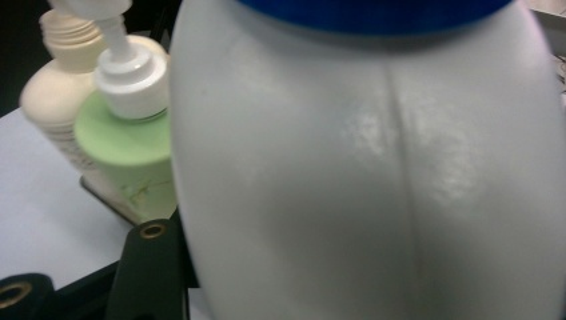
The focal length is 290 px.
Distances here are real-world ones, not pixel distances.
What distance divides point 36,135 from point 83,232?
0.594ft

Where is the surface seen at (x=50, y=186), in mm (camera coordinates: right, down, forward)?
(-277, 32, 343)

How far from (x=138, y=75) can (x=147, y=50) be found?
15 mm

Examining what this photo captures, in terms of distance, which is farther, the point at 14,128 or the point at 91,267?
the point at 14,128

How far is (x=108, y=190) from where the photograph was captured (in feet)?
0.776

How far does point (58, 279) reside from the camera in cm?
28.1

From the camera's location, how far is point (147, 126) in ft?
0.497

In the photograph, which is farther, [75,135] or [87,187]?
[87,187]

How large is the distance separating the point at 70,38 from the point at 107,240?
22.1cm

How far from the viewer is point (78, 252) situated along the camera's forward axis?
29.7 centimetres

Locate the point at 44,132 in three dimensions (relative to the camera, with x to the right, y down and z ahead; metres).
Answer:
(-0.153, -0.017, 0.185)

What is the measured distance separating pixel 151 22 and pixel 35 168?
136.8 centimetres

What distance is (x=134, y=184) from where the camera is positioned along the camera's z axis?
0.156m

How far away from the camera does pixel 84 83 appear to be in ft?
0.565

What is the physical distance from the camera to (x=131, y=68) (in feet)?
0.449

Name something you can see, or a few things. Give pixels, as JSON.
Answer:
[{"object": "white bottle", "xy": [374, 166]}]

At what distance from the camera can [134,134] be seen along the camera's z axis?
150 millimetres

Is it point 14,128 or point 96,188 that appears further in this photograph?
point 14,128
